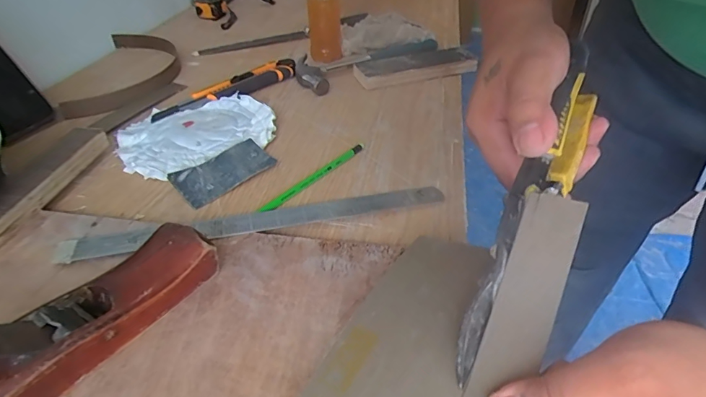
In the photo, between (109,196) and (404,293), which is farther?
(109,196)

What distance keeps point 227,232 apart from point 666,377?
0.303 meters

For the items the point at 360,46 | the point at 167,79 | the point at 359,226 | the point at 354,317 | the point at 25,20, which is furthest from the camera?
the point at 360,46

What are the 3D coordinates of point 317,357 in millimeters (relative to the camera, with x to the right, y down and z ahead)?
(-22, 99, 267)

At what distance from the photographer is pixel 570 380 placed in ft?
0.581

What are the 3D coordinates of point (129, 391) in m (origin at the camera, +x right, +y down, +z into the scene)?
(-0.133, 0.115, 0.256)

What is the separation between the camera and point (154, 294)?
284 millimetres

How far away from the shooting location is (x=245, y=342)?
0.913ft

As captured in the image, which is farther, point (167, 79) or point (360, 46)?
point (360, 46)

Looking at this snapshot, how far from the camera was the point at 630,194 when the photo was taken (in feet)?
1.620

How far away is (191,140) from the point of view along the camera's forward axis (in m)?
0.480

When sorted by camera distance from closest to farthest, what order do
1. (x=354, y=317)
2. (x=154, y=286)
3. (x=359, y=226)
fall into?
1. (x=354, y=317)
2. (x=154, y=286)
3. (x=359, y=226)

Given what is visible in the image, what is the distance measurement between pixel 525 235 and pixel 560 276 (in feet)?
0.084

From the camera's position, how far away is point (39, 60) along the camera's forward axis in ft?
2.034

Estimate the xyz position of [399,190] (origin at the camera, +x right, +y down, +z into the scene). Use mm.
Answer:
(45, -8, 417)

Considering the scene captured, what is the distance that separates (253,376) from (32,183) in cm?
29.6

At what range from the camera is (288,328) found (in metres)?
0.287

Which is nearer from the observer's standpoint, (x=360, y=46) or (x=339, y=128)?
(x=339, y=128)

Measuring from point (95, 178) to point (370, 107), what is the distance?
329 millimetres

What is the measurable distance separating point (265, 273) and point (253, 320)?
0.042m

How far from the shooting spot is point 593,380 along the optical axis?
0.171 m

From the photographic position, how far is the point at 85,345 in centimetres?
25.2

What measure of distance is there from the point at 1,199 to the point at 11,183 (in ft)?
0.087
